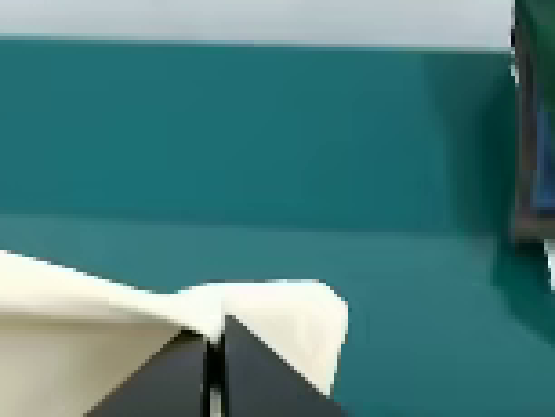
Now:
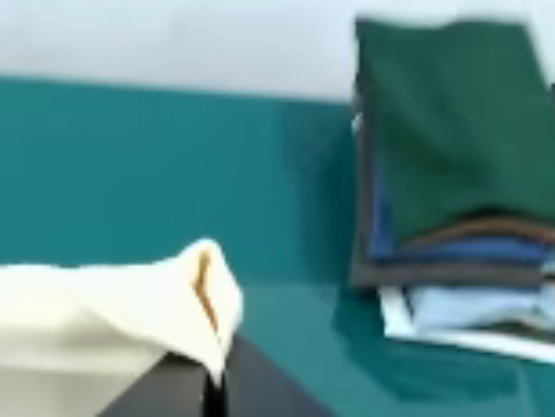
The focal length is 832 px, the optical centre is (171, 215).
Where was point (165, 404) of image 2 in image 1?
on the gripper
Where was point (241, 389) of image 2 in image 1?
on the gripper
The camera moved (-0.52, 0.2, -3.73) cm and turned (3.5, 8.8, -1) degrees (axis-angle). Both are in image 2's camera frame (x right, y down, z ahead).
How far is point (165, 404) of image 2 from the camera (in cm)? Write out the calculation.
Same point in image 1: it moves with the camera, so can't triangulate
Depth ≈ 12.3 cm
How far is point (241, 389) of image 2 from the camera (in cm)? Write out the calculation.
Same point in image 1: it moves with the camera, so can't triangulate
Depth ≈ 12.9 cm
